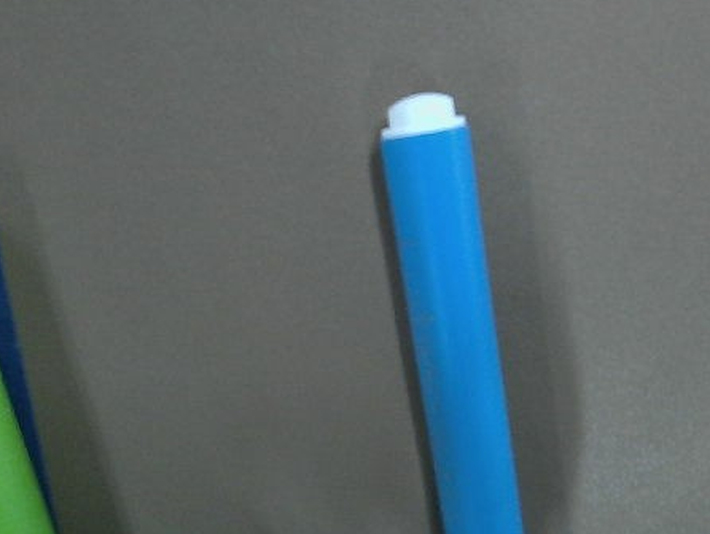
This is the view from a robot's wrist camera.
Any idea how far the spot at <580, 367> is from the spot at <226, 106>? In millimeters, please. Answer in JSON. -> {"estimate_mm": 86}
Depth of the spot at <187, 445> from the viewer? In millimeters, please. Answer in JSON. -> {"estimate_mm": 148}
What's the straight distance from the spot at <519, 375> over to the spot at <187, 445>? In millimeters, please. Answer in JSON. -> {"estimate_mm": 68}
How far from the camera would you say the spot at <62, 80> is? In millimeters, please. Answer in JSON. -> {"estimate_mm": 136}
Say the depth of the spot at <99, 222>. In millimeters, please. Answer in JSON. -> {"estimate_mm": 140}
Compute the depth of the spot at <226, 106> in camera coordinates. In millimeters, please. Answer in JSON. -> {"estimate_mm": 137}
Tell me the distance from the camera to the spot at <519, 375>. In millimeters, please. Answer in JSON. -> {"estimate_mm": 147}
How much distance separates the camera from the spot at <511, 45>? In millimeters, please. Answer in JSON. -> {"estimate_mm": 136}
